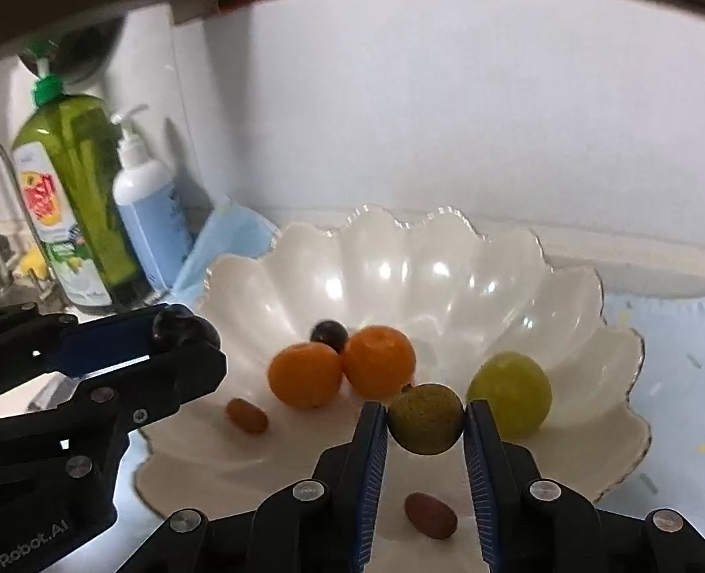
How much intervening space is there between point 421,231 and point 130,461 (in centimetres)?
27.7

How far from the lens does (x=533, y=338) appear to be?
0.25m

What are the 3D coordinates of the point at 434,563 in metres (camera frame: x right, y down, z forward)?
(0.031, 0.122, 0.150)

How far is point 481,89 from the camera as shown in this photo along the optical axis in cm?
25.9

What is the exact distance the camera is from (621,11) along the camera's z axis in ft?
0.61

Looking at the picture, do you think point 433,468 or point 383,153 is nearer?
point 433,468

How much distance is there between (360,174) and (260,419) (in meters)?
0.20

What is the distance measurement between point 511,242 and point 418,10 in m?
0.18

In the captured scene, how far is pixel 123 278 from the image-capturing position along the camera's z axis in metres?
0.38

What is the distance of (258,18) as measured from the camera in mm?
273

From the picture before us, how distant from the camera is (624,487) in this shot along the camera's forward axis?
0.18 m

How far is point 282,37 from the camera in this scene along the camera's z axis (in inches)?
10.97

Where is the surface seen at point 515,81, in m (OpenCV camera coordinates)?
(0.107, -0.144, 0.246)

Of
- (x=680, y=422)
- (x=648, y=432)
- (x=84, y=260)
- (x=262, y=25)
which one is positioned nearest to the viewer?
(x=648, y=432)

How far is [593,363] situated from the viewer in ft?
0.66

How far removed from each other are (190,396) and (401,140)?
24.5cm

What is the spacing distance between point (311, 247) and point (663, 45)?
0.998 ft

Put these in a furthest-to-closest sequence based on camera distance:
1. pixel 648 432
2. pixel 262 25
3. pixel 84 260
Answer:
pixel 84 260 > pixel 262 25 > pixel 648 432

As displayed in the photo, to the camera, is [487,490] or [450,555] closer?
[487,490]

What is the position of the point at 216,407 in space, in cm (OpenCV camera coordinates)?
(-8.9, 7.5, 24.7)

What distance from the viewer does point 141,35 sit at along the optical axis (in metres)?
0.31

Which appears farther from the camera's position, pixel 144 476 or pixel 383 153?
pixel 383 153

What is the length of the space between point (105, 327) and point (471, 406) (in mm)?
131
